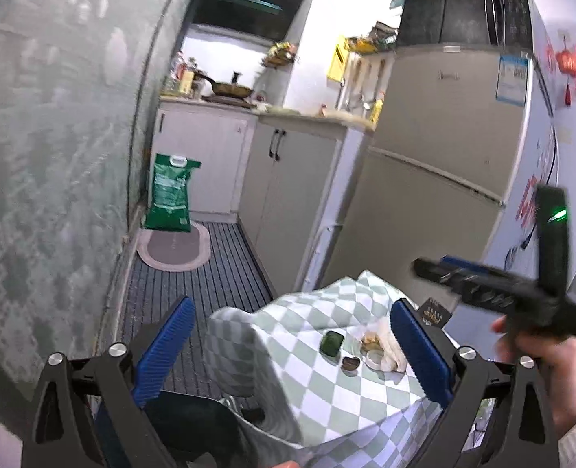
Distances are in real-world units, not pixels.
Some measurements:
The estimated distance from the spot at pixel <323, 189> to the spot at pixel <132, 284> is 805 mm.
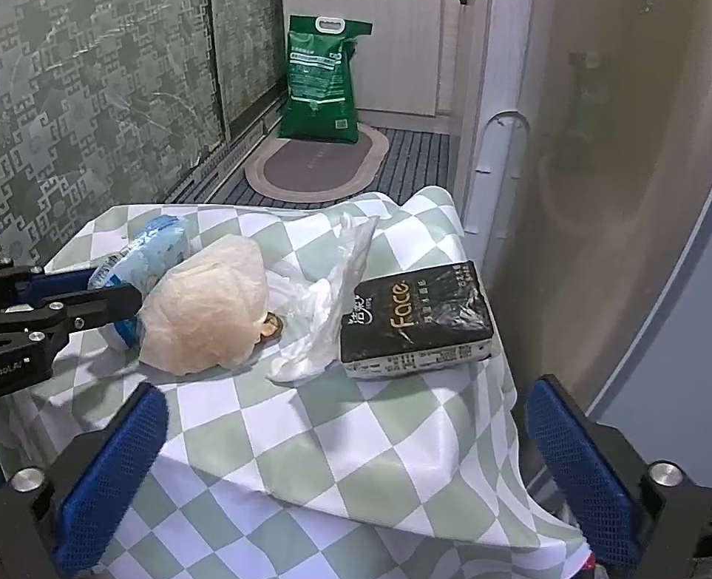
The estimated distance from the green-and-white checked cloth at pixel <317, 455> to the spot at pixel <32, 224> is 634 mm.
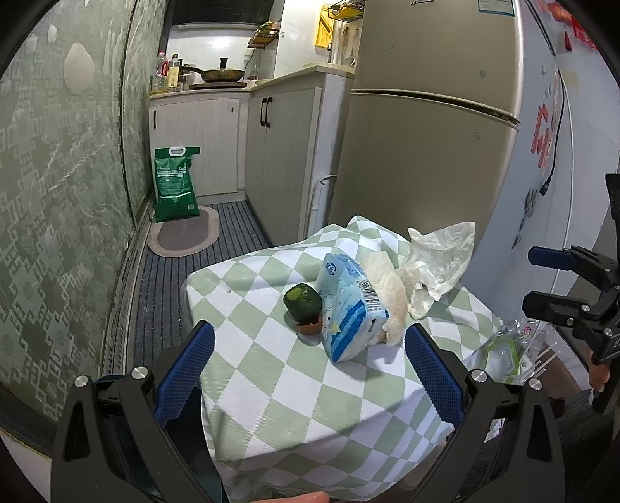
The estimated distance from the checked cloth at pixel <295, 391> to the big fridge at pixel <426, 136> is 403 mm.
